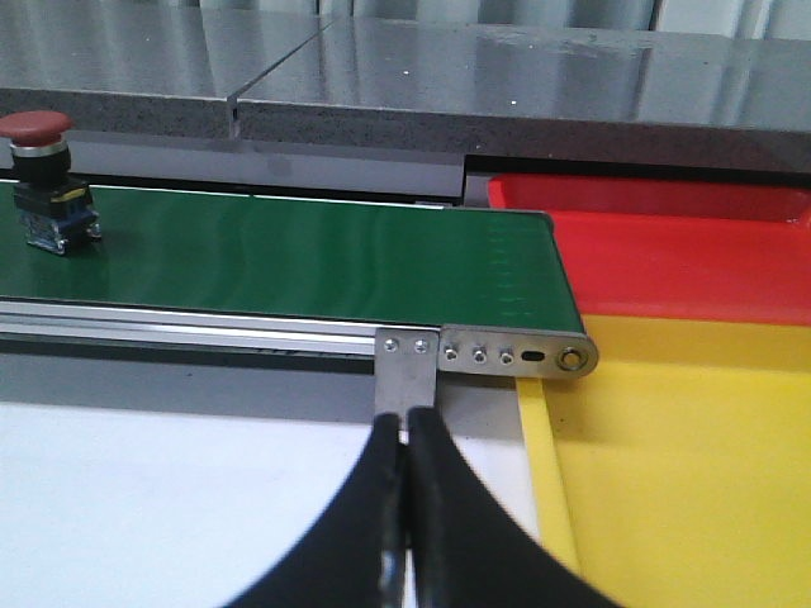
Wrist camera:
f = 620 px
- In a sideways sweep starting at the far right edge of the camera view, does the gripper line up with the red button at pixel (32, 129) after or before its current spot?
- after
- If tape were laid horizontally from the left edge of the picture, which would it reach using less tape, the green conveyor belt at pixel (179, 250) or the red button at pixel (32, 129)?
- the red button
